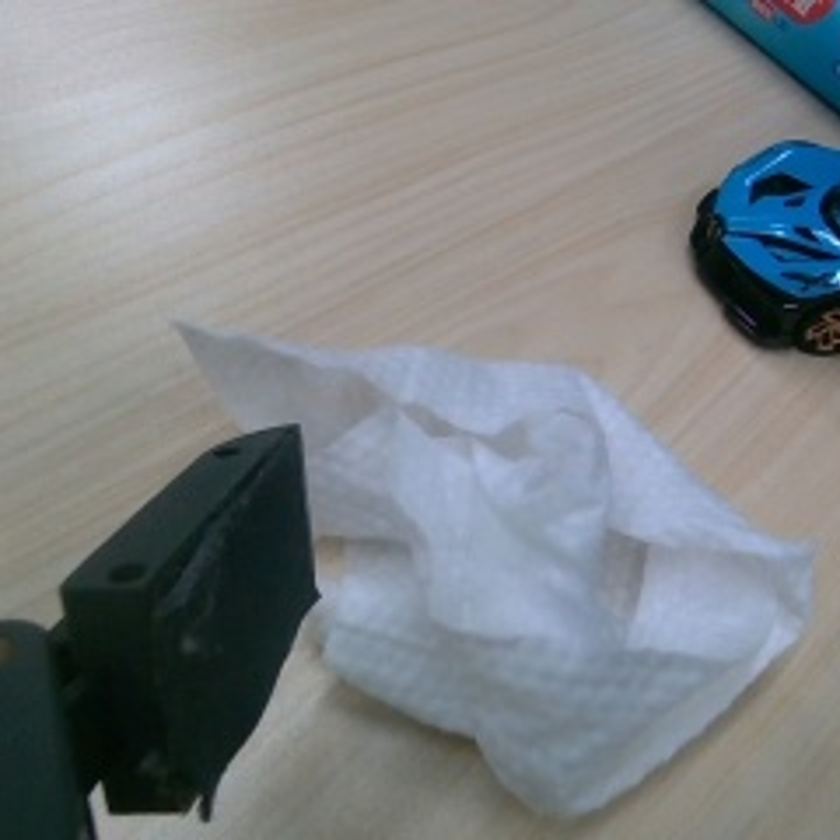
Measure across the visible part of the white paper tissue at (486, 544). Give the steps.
Actual size ≈ 11.9 cm
Edges: (208, 329), (712, 719)
Size in the image = √((712 - 208)² + (719 - 329)²) = 637 px
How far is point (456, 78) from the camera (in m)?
0.262
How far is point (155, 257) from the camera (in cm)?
19.1
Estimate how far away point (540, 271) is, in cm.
21.6
